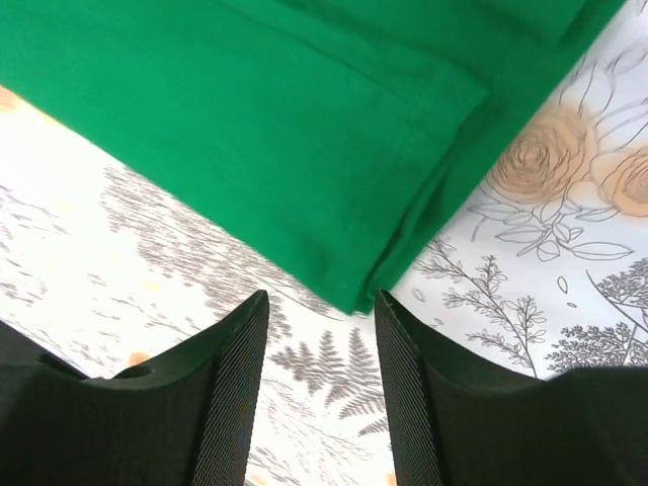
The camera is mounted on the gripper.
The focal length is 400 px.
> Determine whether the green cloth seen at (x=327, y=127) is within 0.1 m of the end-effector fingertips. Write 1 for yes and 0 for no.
1
